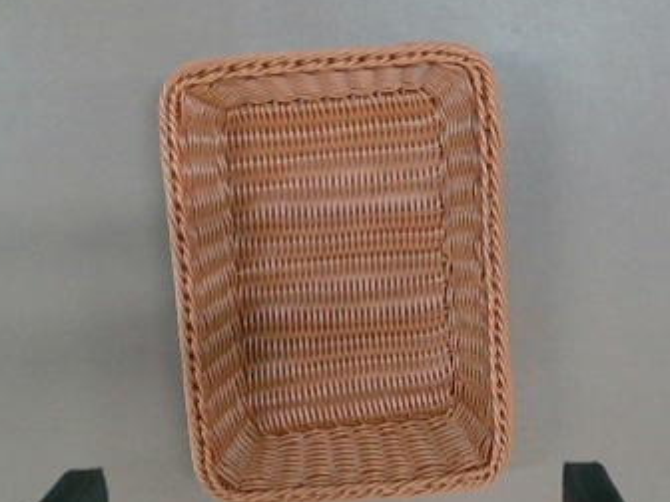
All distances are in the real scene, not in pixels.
Q1. Distance between pixel x=595, y=357 and pixel x=649, y=375 please
A1. Around 4.8 cm.

Q2. Work out how far pixel x=505, y=293 is from the camera's viewpoint.
A2. Around 57.2 cm.

Q3. What distance separates pixel x=577, y=453 from the camera?
A3. Around 65.1 cm.

Q4. Find the distance between pixel x=158, y=347 and pixel x=577, y=453.
A4. Around 36.2 cm.

Q5. What's the camera's distance to pixel x=158, y=347?
A5. Around 65.7 cm.

Q6. For this image, determine the depth of pixel x=649, y=375.
A6. Around 63.4 cm.

Q7. Report the depth value at pixel x=615, y=244.
A7. Around 61.5 cm.

